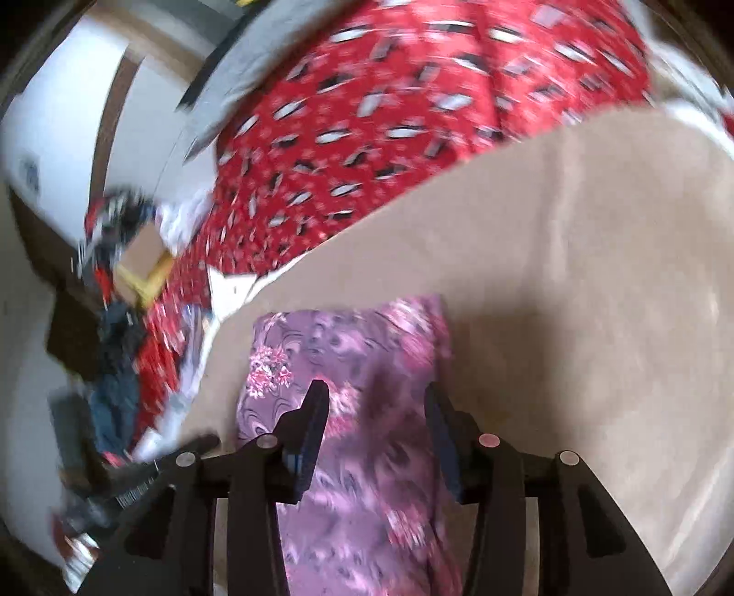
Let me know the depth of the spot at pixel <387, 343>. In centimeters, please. roughly 17.4 cm
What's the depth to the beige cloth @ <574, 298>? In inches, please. roughly 5.5 in
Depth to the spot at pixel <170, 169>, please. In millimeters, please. roughly 683 mm
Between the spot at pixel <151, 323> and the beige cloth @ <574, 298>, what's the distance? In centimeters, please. roughly 110.5 cm
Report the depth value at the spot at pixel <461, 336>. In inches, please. roughly 7.3 in
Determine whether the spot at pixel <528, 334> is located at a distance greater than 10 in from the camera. no
